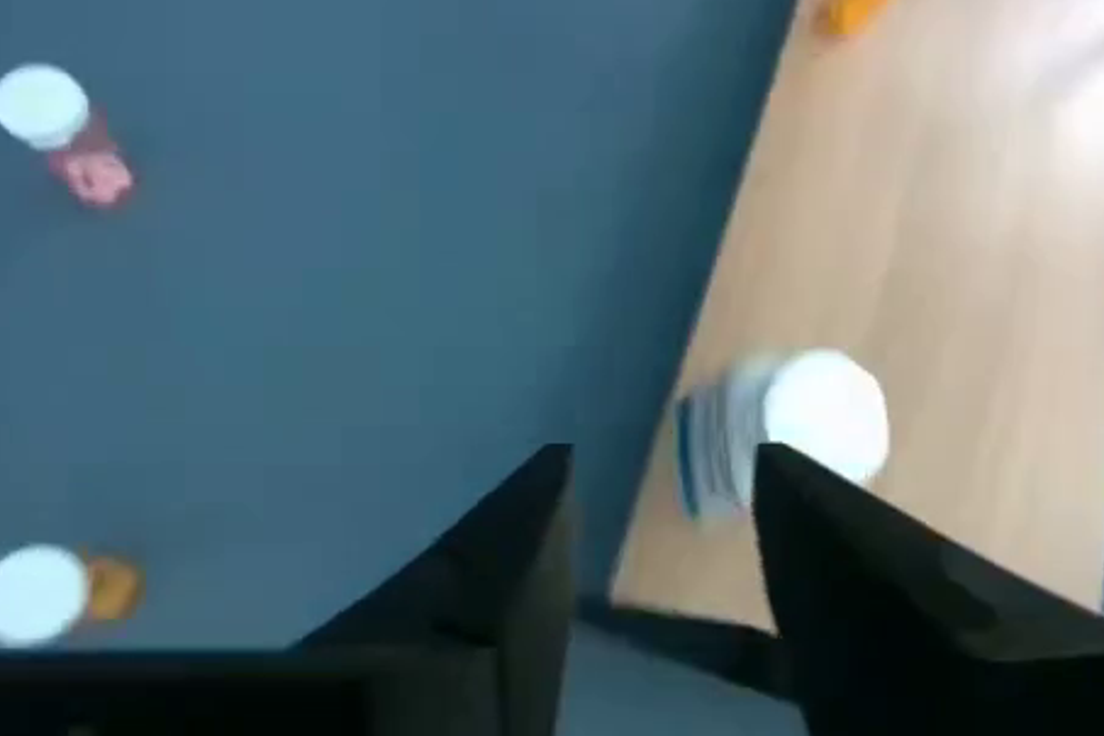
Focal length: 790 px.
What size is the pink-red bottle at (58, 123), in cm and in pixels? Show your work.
Physical size ≈ 6.2 cm
Edge pixels: (9, 74), (128, 193)
Apparent size = √((128 − 9)² + (193 − 74)²) = 168 px
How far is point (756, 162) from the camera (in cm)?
33.3
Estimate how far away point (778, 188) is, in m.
0.332
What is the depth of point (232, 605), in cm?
28.7
